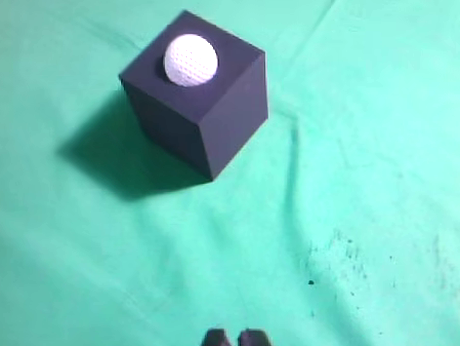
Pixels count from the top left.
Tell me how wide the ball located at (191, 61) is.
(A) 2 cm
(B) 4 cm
B
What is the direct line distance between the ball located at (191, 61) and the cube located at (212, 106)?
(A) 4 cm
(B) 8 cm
A
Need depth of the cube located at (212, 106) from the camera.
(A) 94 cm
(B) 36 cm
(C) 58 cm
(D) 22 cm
B
